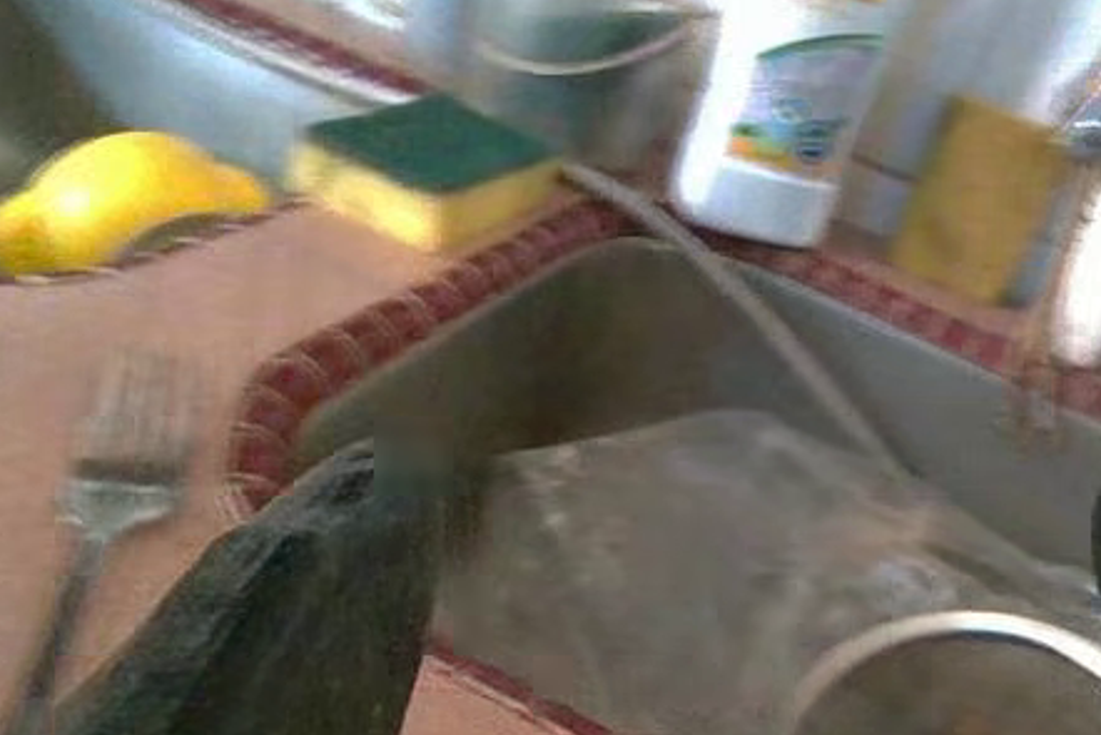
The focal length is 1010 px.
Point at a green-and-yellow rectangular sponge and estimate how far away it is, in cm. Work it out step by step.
Pixel: (424, 170)
Opposite edges: (327, 121), (517, 216)
Size in pixels = sqrt((517 - 327)**2 + (216 - 121)**2) = 212 px
Actual size ~ 7.9 cm
Depth = focal length * actual size / size in pixels = 1010 * 7.9 / 212 = 37.6 cm
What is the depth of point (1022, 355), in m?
0.473
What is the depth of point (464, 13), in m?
0.509
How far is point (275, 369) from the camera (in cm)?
28.8
